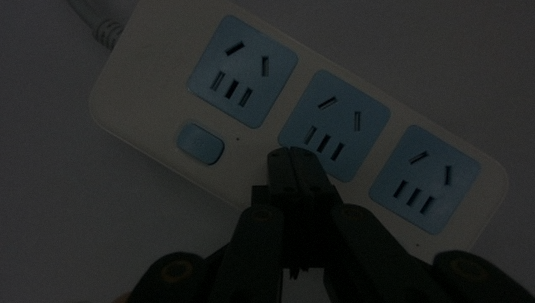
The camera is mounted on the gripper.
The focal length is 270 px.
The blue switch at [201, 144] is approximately 1 centimeter in width.
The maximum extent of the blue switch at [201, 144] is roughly 2 centimeters.
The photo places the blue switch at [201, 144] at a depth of 11 centimeters.
